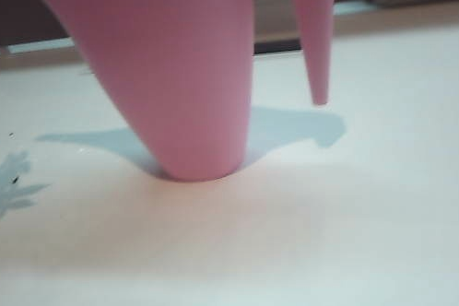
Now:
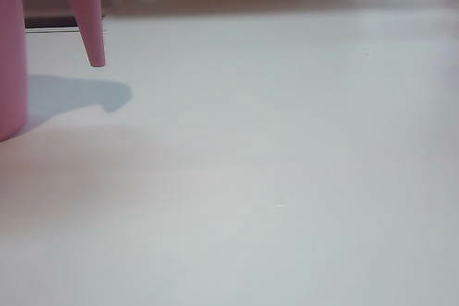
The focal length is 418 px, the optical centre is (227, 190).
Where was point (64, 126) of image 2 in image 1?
[279, 163]
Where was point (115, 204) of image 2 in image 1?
[339, 260]
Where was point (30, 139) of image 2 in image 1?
[247, 175]
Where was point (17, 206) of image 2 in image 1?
[240, 250]
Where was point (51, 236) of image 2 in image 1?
[274, 290]
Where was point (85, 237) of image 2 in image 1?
[309, 297]
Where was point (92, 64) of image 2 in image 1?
[315, 101]
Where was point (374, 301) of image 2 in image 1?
out of view
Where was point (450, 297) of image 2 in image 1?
out of view
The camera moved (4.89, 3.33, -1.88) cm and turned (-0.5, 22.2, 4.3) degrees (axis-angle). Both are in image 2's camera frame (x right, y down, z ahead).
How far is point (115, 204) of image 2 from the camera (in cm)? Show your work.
Match in image 1: (339, 260)
Lens distortion: small
Corrected for the turn = (339, 260) rotated by (0.5, -22.2, -4.3) degrees = (179, 252)
Shift in x = 179 - 115 = 64 px
Pixels from centre = 179 - 227 = -48 px
Depth = (focal length · move right - pixels from centre · move ahead) / shift = (418 · 4.89 - (-48) · (-1.88)) / 64 = (2044.02 - 90.24) / 64 = 1953.78 / 64 = 30.5 cm
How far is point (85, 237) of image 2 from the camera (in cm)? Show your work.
Match in image 1: (309, 297)
Lens distortion: small
Corrected for the turn = (309, 297) rotated by (0.5, -22.2, -4.3) degrees = (153, 292)
Shift in x = 153 - 85 = 68 px
Pixels from centre = 153 - 227 = -74 px
Depth = (focal length · move right - pixels from centre · move ahead) / shift = (418 · 4.89 - (-74) · (-1.88)) / 68 = (2044.02 - 139.12) / 68 = 1904.9 / 68 = 28.0 cm
